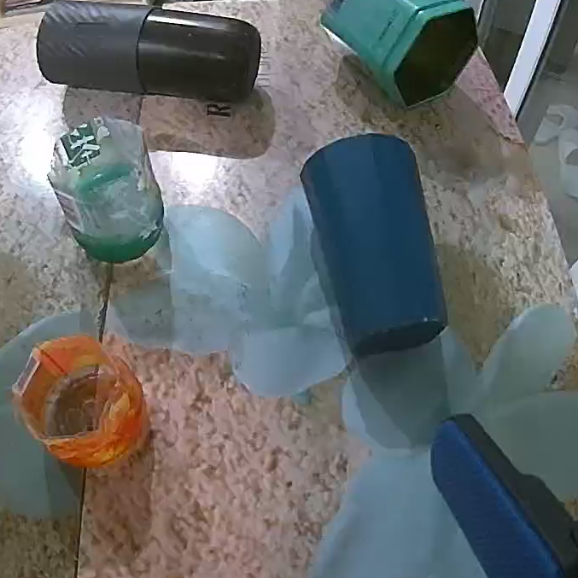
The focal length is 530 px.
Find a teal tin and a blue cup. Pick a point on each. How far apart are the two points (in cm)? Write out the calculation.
Teal tin: pixel (406, 24), depth ≈ 33.6 cm
Blue cup: pixel (364, 190), depth ≈ 28.7 cm
Difference in the image plane ≈ 14.5 cm
Depth difference = 33.6 - 28.7 = 4.9 cm
Straight-line distance = √(difference in the image plane² + depth difference²) = √(14.5² + 4.9²) = 15.3 cm
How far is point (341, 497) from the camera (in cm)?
26.5
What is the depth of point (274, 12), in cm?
49.3
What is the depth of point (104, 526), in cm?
26.6
